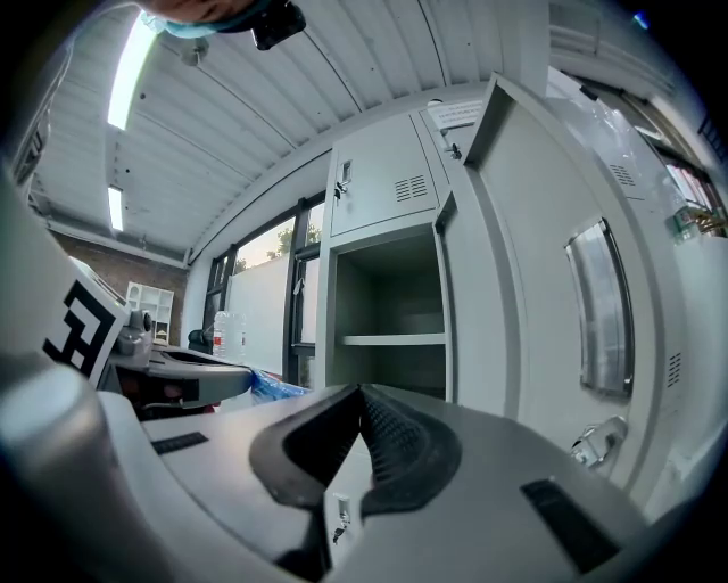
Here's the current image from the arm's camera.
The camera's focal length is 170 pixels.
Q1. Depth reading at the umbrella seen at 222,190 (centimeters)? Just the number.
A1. umbrella not visible

